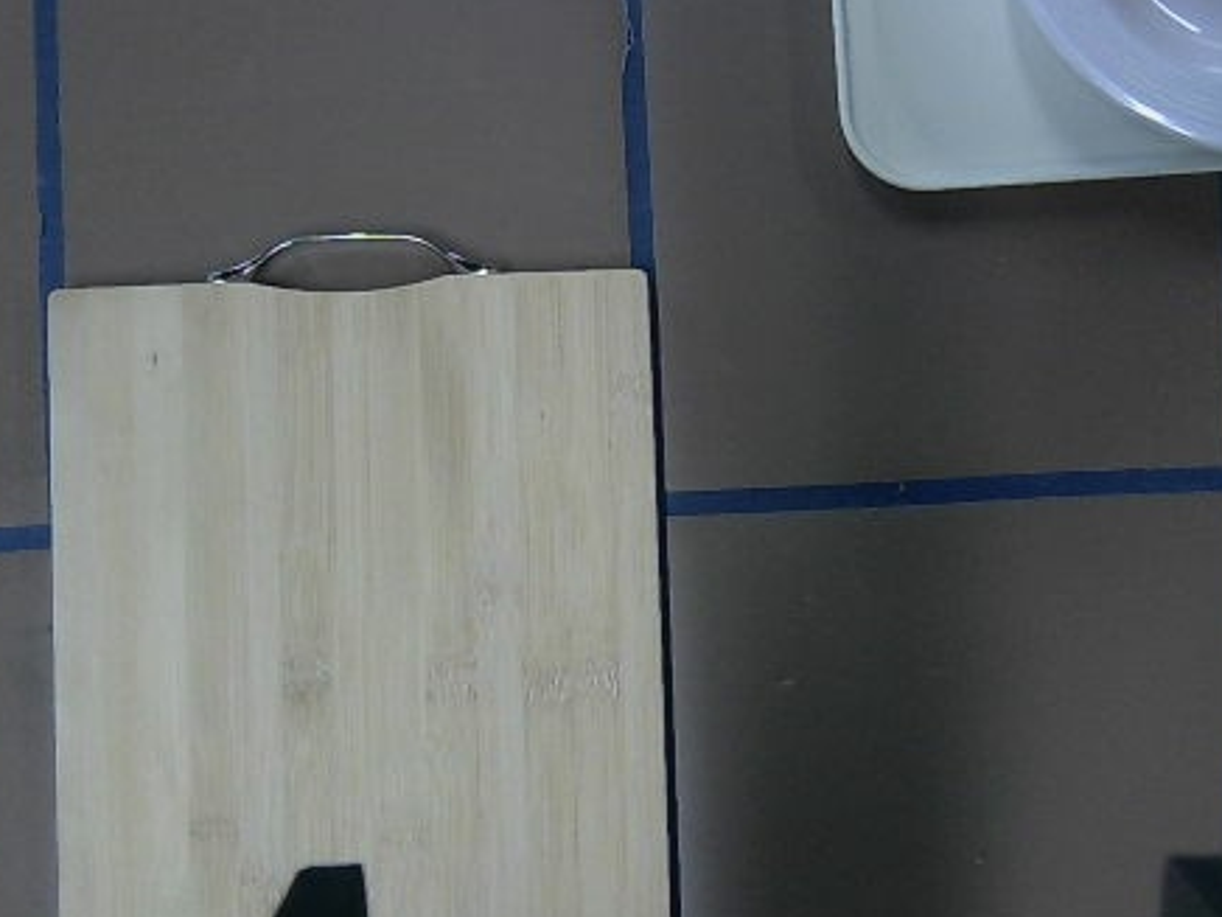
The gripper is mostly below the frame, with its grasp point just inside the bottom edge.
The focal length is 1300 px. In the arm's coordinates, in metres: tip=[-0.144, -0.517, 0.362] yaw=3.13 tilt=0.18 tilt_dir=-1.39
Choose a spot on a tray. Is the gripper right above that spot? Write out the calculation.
Tray: at (957, 99)
Spot straight below the gripper: (709, 636)
Offset right in the picture ≈ 0.105 m
Offset up in the picture ≈ 0.218 m
Picture right, in the arm's axes = (cos(yaw), sin(yaw)) = (cos(3.13), sin(3.13)) = (-1.000, 0.012)
Picture up, in the arm's axes = (-sin(yaw), cos(yaw)) = (-0.012, -1.000)
Move = offset right × picture right + offset up × picture up = 0.105 × (-1.000, 0.012) + 0.218 × (-0.012, -1.000) = (-0.108, -0.217) m
Goal = tip + move = (-0.144, -0.517) + (-0.108, -0.217) = (-0.252, -0.734) m
Distance to move = √((-0.108)² + (-0.217)²) = 0.242 m
Lined up (within 0.02 m)? 0.242 ≥ 0.02, so no
